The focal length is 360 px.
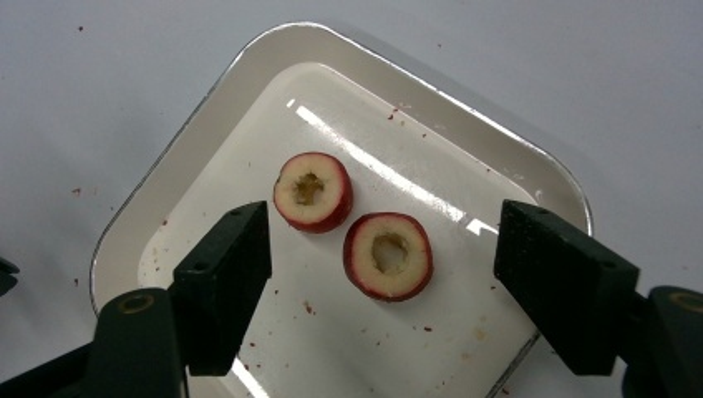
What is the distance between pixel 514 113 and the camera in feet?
0.443

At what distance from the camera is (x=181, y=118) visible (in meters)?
0.178

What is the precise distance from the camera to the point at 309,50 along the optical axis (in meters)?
0.155

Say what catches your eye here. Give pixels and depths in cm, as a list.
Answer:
- white bench (581, 75): 13.1 cm

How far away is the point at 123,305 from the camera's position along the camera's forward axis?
6.3 cm

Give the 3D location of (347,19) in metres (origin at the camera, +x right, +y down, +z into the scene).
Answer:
(-0.002, -0.082, 0.164)

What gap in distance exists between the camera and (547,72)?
135 mm

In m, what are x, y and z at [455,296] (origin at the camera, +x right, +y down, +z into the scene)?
(0.036, 0.034, 0.126)

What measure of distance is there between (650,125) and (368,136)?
98mm

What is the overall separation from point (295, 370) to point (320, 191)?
6.8cm

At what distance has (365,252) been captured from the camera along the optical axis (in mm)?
116

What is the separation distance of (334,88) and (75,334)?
0.548 ft

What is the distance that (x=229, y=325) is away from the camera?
0.234 ft

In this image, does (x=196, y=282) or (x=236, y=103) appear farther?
(x=236, y=103)

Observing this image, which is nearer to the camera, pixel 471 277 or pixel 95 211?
pixel 471 277

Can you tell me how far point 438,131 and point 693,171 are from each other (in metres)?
0.083

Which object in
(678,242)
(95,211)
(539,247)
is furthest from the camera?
(95,211)

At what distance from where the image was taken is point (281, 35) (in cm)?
15.1
